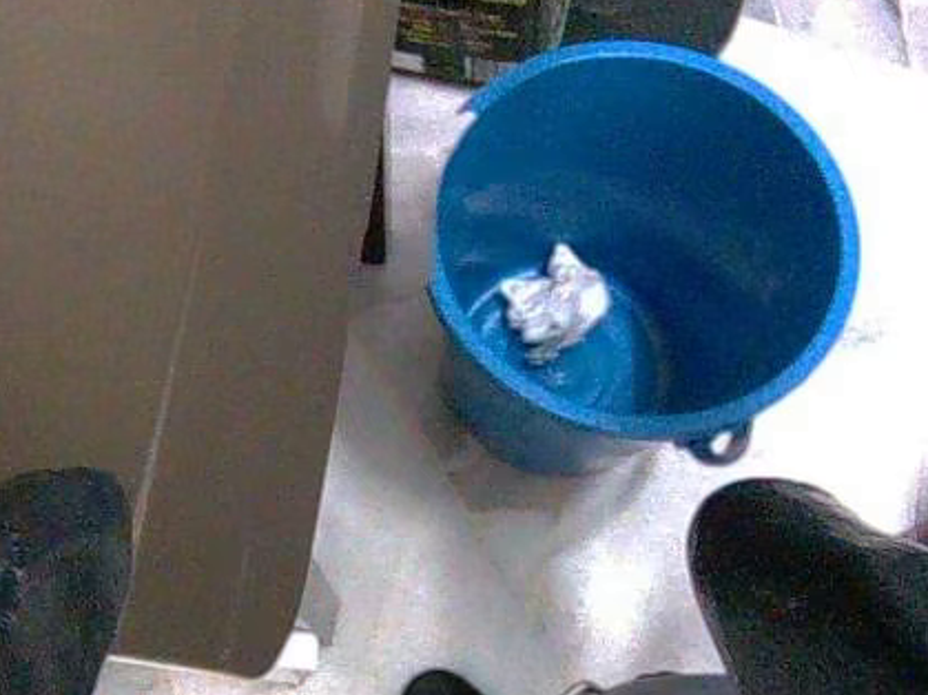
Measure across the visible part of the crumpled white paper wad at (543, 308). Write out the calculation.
Real size ≈ 8.7 cm
Edges: (514, 330), (597, 271)
Size in pixels = sqrt((597 - 514)^2 + (330 - 271)^2) = 102 px
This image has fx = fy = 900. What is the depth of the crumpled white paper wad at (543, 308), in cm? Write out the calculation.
Distance = focal length * real size / size in pixels = 900 * 8.7 / 102 = 76.8 cm
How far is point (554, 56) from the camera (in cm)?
57.4
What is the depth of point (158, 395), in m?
0.147
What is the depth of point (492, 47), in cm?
77.9
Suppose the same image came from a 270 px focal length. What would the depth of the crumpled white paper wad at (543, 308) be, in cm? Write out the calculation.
Distance = focal length * real size / size in pixels = 270 * 8.7 / 102 = 23.0 cm
